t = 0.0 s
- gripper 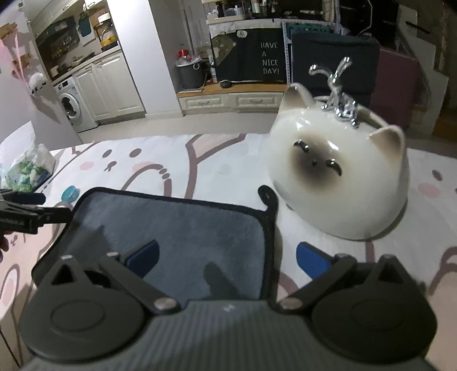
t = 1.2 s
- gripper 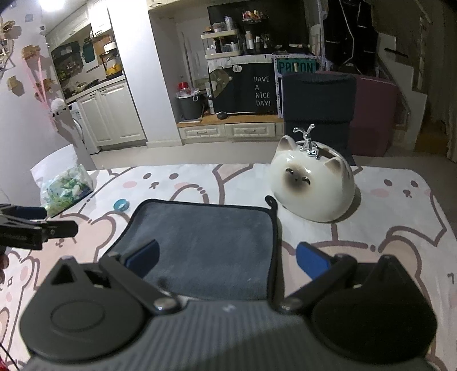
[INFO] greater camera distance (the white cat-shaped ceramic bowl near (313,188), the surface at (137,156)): the surface at (137,156)
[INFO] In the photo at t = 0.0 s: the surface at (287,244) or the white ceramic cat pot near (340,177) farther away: the surface at (287,244)
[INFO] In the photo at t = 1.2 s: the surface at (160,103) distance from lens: 1939 mm
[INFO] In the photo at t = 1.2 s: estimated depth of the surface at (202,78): 2119 mm
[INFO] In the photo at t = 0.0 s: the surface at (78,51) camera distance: 1892 mm
